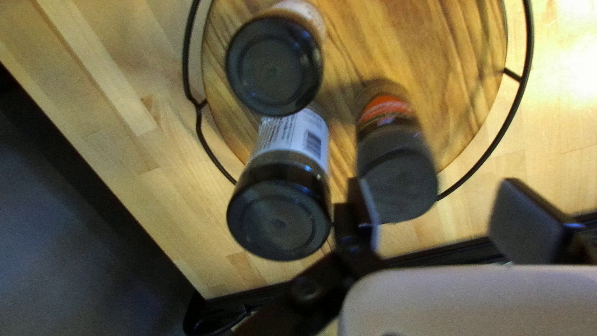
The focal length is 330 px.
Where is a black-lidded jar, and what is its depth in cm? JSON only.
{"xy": [278, 205], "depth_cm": 16.4}
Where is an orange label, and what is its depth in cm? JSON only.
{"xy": [386, 104], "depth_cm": 21.0}
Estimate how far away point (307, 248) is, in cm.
17.6
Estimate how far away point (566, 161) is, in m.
0.30
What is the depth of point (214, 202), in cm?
36.1
